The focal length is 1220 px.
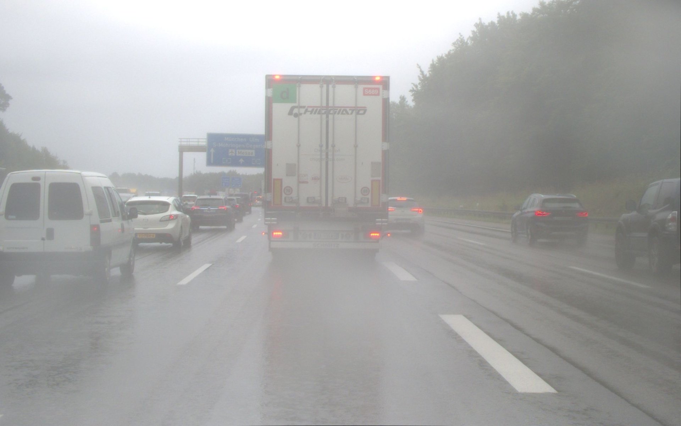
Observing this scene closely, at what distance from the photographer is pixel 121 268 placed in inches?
743

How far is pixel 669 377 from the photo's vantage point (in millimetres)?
10307

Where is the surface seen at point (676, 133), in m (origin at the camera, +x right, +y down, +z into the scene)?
(18.80, -4.17, 67.52)

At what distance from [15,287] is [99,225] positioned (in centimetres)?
163

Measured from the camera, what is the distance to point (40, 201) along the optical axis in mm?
18760

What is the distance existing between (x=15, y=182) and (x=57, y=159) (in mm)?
732

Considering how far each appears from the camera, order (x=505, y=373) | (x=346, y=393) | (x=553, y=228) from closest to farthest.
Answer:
(x=505, y=373) < (x=346, y=393) < (x=553, y=228)

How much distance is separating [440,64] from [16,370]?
10912 millimetres

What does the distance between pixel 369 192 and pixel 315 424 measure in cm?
487

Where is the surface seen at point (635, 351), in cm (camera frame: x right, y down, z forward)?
(292, 139, 1196)

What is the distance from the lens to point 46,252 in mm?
18724

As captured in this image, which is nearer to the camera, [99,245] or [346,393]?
[99,245]

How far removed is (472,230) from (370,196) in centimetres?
221

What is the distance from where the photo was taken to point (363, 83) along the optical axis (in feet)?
82.7

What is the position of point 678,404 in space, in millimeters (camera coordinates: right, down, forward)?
(2520, 1438, 8996)

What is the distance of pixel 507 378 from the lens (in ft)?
33.0

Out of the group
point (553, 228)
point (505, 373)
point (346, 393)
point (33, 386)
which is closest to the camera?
point (505, 373)

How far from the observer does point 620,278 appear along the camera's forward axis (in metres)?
22.3

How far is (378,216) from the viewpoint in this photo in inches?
992

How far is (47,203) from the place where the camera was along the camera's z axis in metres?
18.7

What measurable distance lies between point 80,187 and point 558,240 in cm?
2005

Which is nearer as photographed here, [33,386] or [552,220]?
[33,386]
